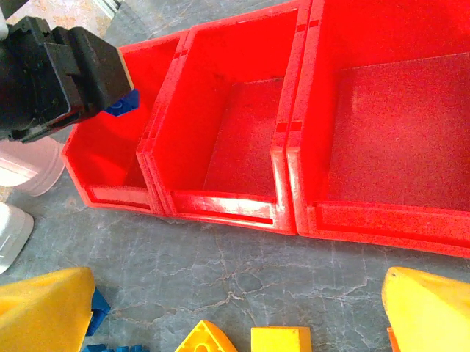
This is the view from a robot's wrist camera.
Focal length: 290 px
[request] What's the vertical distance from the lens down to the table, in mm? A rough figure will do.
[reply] 227
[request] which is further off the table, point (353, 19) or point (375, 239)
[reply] point (353, 19)
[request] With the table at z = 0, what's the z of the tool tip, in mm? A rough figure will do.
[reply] 138
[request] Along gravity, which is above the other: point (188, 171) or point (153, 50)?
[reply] point (153, 50)
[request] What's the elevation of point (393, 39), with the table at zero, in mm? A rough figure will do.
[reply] 32
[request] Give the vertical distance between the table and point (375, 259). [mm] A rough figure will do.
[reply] 0
